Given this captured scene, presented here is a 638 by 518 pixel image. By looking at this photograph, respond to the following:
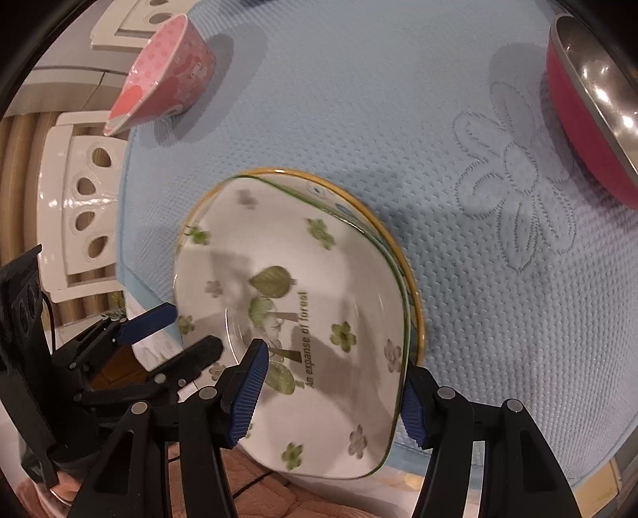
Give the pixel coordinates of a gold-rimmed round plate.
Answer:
(402,259)

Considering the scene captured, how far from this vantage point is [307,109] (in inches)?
5.42

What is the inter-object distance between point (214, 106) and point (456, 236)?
0.22 meters

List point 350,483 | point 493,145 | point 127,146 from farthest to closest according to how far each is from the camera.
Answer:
point 127,146 → point 350,483 → point 493,145

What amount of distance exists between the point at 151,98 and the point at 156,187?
10.4cm

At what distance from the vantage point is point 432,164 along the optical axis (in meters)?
0.12

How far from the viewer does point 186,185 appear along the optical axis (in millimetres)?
196

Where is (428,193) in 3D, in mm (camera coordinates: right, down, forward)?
(60, -45, 119)

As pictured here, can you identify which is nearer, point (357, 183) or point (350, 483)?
point (357, 183)

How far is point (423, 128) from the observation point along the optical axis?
4.42 inches

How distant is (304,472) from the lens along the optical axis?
12.5cm

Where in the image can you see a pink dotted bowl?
(167,75)

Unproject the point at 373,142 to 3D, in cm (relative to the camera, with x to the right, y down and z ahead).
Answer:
(3.2, -7.8, 12.5)

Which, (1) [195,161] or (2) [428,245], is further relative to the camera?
(1) [195,161]

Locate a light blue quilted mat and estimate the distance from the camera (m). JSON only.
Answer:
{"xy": [358, 99], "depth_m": 0.123}

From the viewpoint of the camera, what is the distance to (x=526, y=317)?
104mm

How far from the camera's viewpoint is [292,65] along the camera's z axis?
0.442 feet

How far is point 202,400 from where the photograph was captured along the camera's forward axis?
6.7cm

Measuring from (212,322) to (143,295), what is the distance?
0.18 metres

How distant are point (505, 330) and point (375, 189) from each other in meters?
0.12
